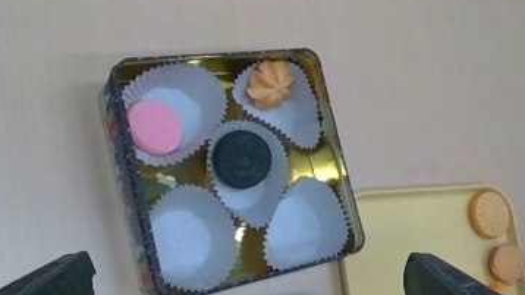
- Which way must the pink cookie at (x=154, y=125) move to reach the tan cookie at (x=490, y=215), left or right? Answer in JSON.
- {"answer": "right"}
- Is a finger opening of 3.4 in too small for the black cookie at (x=242, y=159)? Answer in JSON.
- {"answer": false}
- On the screen, to get to the tan cookie at (x=490, y=215), which vertical direction does the pink cookie at (x=154, y=125) need to take? Answer in JSON.
- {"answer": "down"}
- Which horizontal direction in the frame leads the tan cookie at (x=490, y=215) to the black cookie at (x=242, y=159)? Answer in JSON.
- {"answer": "left"}
- Is the tan cookie at (x=490, y=215) down or up from the black cookie at (x=242, y=159), going by the image? Answer in JSON.
- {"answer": "down"}
